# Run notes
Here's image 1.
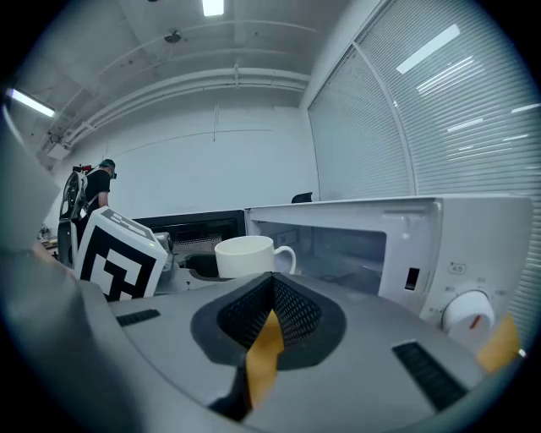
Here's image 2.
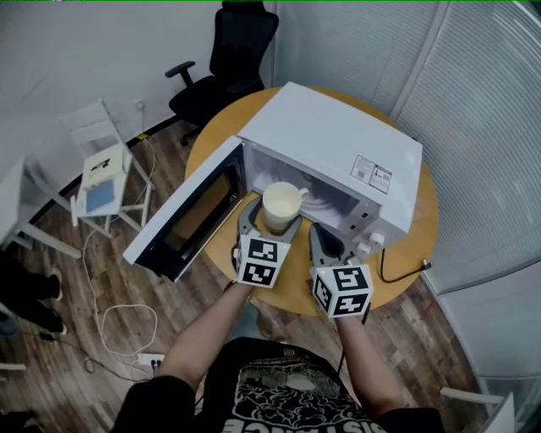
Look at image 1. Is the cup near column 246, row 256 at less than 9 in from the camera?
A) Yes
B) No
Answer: A) Yes
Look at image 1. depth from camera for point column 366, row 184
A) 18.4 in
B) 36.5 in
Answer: B) 36.5 in
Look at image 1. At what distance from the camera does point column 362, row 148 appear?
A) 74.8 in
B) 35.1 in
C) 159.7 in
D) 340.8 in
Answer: B) 35.1 in
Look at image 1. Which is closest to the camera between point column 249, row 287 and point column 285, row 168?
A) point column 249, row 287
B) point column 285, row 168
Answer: A) point column 249, row 287
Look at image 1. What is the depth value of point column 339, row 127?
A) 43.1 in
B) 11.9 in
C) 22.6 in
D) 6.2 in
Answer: A) 43.1 in
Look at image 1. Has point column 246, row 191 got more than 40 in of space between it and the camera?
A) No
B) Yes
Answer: B) Yes
